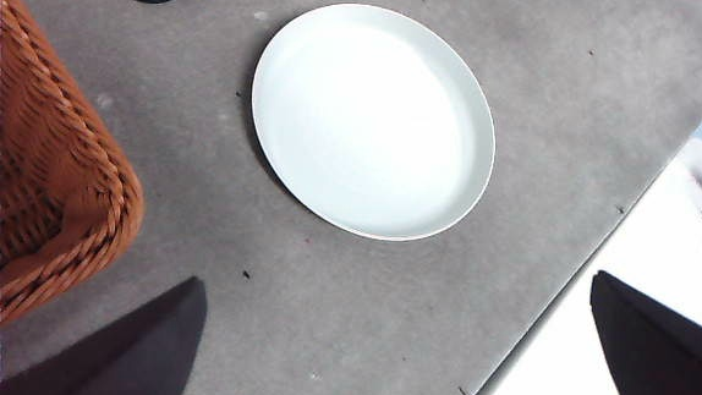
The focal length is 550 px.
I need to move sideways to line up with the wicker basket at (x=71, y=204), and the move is seven inches to the left.
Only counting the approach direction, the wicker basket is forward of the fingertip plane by six inches.
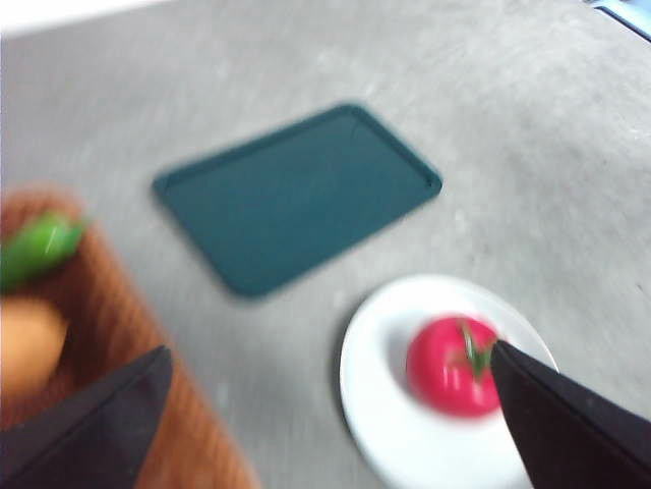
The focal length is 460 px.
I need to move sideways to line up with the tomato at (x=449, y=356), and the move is three inches to the right.
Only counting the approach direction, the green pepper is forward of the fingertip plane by seven inches.
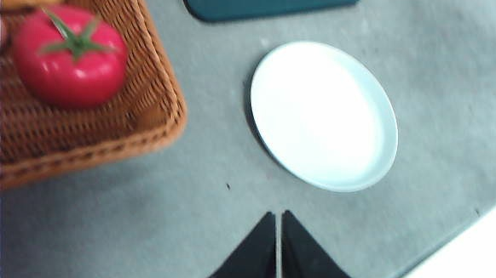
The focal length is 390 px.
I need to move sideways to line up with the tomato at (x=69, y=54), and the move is six inches to the left.
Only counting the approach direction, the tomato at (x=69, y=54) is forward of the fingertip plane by seven inches.
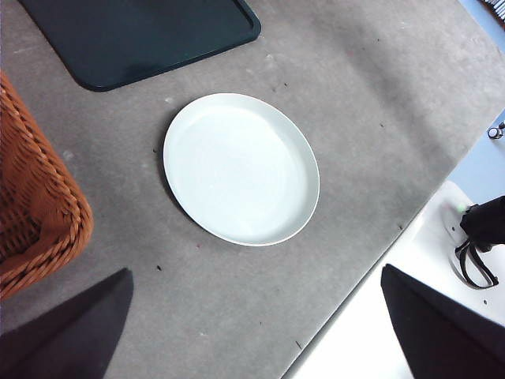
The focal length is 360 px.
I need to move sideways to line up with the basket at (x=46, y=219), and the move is seven inches to the left.
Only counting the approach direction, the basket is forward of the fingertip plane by six inches.
